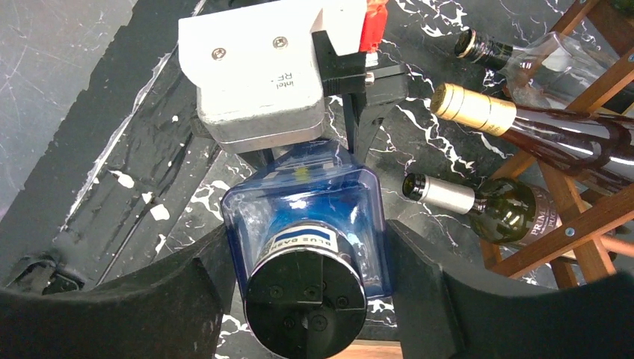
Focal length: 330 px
**Question:** Using camera axes x forward, y right, z up, what displacement in centimeters would take the gripper's fingertips to the wine bottle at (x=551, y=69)?
**Answer:** [17.3, 23.7, 13.3]

